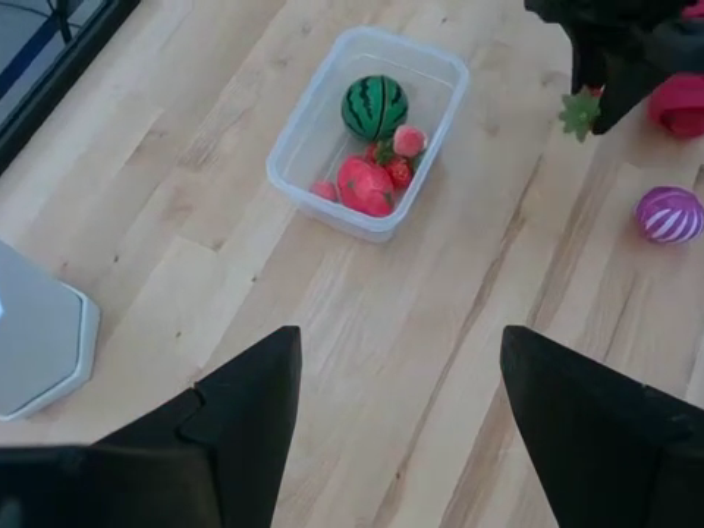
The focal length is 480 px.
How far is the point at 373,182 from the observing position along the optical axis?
407 millimetres

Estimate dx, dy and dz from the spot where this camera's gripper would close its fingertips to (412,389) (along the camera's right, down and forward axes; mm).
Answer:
(39, 86, 291)

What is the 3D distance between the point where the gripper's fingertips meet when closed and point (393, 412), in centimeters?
30.6

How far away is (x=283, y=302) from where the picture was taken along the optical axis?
1.416ft

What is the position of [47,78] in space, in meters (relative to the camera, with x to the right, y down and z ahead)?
(-0.323, -0.197, 0.509)

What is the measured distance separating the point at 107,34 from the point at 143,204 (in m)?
0.219

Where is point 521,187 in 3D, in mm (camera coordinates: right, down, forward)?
(162, -74, 450)

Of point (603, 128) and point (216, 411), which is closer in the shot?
point (216, 411)

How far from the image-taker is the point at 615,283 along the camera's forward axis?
414 millimetres

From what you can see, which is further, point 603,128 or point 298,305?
point 298,305

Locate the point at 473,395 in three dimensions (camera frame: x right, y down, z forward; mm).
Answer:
(102, 110, 395)

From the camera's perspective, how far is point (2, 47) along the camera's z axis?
1475 millimetres

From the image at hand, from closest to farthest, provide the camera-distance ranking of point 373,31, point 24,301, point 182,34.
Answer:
point 24,301
point 373,31
point 182,34

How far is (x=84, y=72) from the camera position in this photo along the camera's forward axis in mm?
527

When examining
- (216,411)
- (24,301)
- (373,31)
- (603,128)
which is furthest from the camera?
(373,31)

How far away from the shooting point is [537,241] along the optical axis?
432mm

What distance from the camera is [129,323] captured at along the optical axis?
43.6cm

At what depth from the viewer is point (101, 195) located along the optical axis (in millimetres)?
479

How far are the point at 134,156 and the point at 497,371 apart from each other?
41.2 cm

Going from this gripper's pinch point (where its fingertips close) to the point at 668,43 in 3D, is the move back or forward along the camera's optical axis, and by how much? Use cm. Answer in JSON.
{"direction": "forward", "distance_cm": 16.3}

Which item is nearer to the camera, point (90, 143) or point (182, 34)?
point (90, 143)

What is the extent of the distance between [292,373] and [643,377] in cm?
39.6

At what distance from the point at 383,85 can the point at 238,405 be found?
39.9 cm

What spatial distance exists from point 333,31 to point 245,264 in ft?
0.914

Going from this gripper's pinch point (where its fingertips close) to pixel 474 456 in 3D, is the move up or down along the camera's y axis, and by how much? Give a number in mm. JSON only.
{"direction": "down", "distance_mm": 136}

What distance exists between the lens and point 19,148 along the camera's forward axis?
50.1 centimetres

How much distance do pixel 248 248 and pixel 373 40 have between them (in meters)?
0.219
